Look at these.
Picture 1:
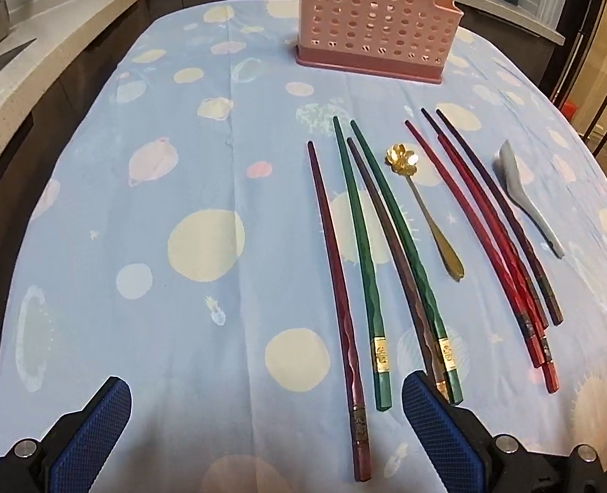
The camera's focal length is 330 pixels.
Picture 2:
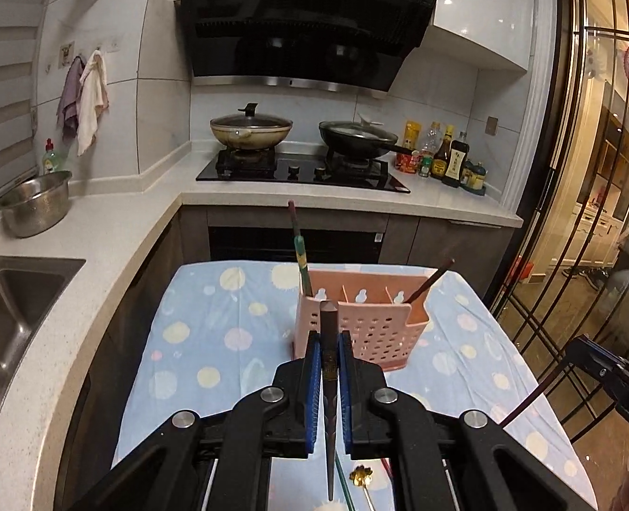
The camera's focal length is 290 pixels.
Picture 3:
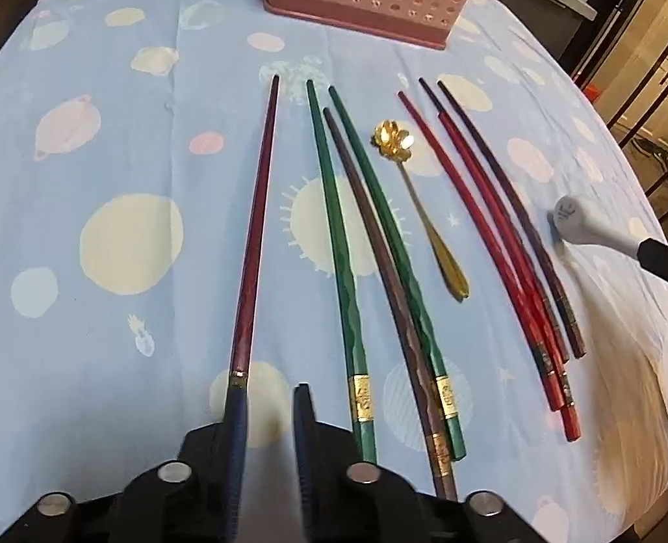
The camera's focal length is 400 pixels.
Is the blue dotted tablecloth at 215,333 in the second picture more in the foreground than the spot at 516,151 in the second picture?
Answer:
yes
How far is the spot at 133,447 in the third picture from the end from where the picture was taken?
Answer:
132 mm
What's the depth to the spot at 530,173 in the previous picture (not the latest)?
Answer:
952 mm
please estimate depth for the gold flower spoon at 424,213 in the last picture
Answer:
227 mm
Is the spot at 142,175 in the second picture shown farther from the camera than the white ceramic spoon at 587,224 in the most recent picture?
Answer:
yes
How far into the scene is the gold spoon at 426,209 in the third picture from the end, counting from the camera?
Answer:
238 mm
